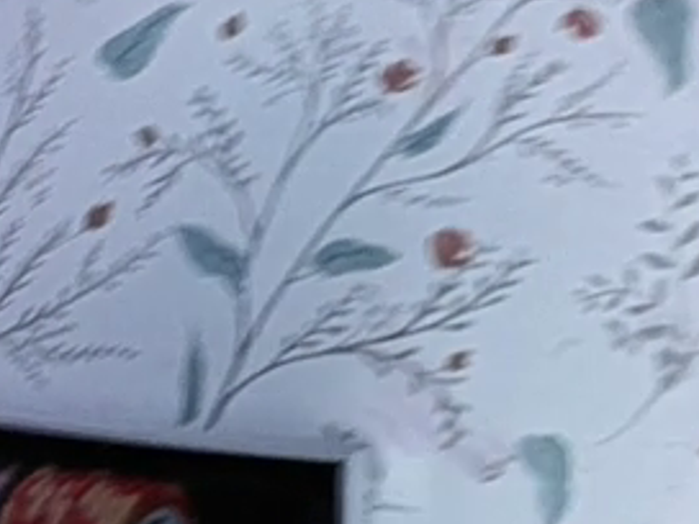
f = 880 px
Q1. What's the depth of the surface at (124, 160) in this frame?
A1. Somewhere near 0.258 meters.

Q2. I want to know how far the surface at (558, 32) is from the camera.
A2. About 0.244 meters.

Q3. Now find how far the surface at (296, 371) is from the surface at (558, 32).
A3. Best guess: 0.122 meters.

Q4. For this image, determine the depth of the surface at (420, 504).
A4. 0.221 meters, roughly.

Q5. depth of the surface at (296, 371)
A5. Somewhere near 0.234 meters.

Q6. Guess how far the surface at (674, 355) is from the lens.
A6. The camera is 0.218 meters from the surface at (674, 355).

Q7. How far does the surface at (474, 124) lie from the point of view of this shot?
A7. That's 0.242 meters.

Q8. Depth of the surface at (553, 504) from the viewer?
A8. 0.215 meters from the camera.

